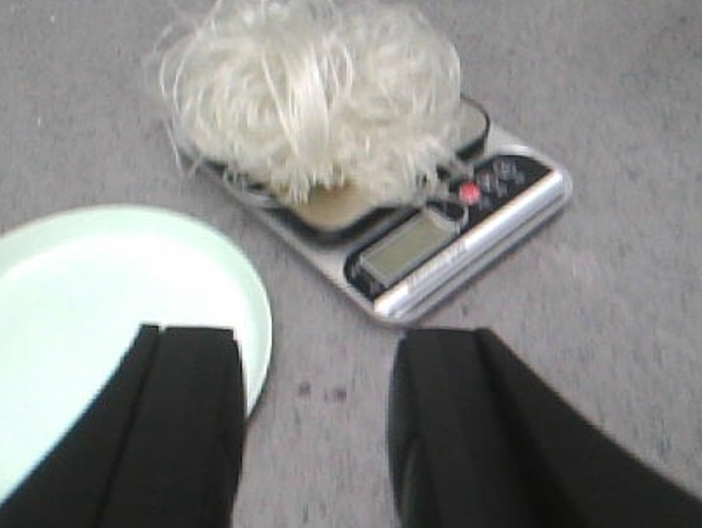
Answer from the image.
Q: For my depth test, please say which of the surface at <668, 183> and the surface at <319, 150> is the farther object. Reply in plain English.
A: The surface at <668, 183>, I'd say.
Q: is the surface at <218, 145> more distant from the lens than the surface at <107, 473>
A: yes
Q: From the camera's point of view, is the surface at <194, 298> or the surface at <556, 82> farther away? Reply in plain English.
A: The surface at <556, 82> is more distant.
